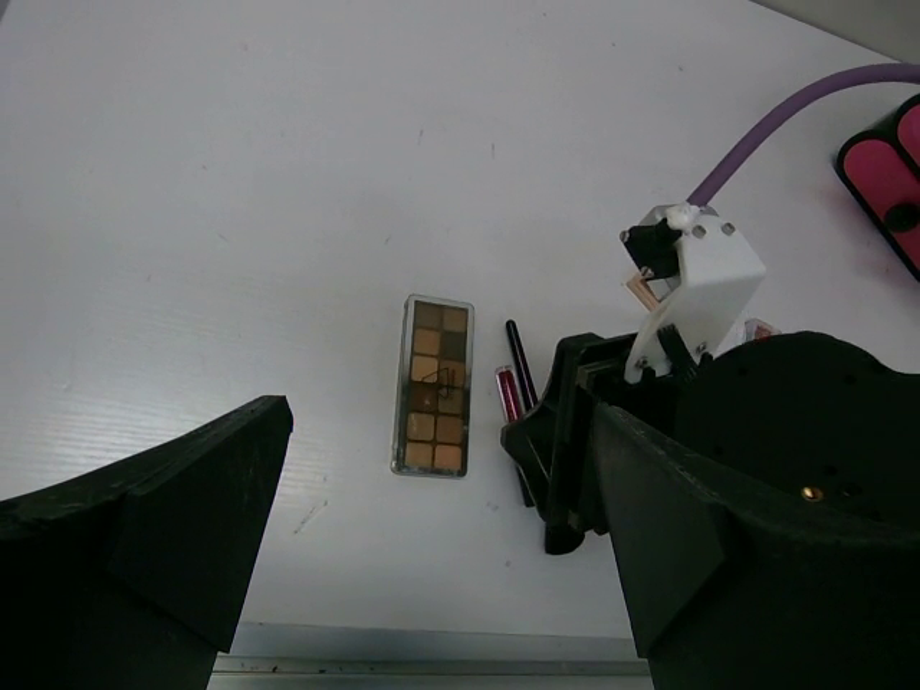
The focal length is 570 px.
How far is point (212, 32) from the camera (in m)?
0.438
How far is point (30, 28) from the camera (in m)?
0.396
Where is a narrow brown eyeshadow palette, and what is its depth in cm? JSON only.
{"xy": [436, 365], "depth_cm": 40.9}
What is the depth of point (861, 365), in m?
0.146
